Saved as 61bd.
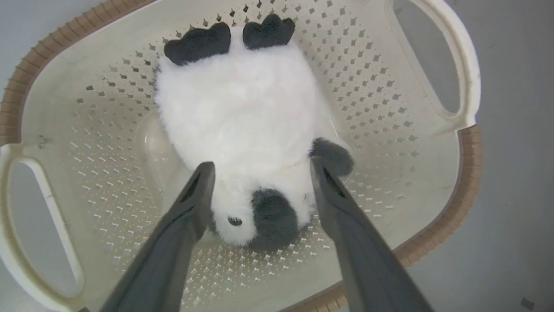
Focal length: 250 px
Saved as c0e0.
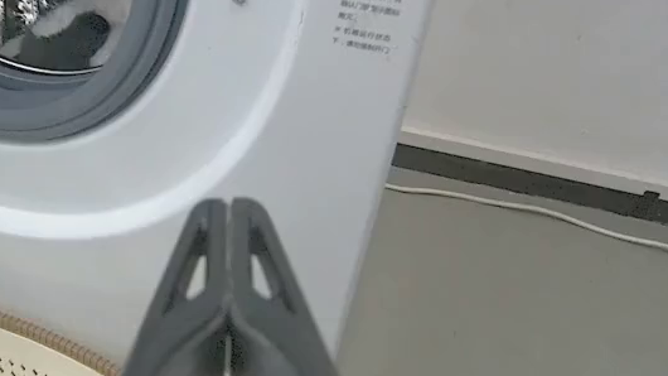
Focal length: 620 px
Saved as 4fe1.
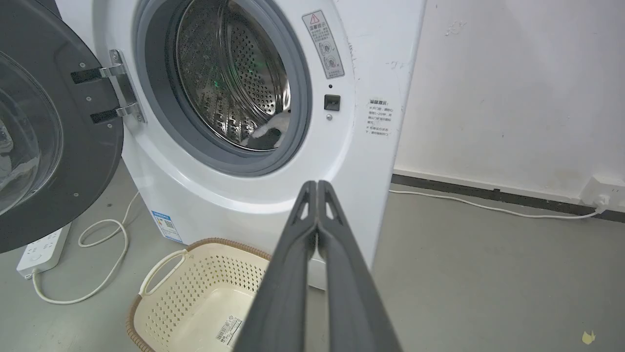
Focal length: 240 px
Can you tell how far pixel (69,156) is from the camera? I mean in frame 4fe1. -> It's about 418 millimetres away.
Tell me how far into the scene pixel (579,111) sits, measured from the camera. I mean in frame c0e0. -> Estimated at 912 millimetres.
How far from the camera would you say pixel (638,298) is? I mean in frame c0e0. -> Roughly 870 millimetres.
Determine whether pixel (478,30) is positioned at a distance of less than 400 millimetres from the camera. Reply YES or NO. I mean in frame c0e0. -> NO
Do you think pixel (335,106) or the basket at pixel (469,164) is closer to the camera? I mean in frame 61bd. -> Closer: the basket at pixel (469,164)
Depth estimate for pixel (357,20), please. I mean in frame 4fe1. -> Its depth is about 260 millimetres.
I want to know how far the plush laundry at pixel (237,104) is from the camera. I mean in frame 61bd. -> That's 192 millimetres.
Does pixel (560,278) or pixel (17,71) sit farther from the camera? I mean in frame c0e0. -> I'd go with pixel (560,278).
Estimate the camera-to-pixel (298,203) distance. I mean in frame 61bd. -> Its depth is about 222 millimetres.
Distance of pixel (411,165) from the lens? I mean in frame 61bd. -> 225 millimetres, roughly.
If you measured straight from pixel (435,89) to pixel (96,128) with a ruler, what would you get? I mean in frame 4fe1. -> Roughly 870 millimetres.
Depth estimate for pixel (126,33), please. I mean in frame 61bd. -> 177 millimetres, roughly.
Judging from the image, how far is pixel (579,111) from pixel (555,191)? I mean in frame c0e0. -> Looks like 128 millimetres.
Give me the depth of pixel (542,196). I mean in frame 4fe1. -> Its depth is about 772 millimetres.
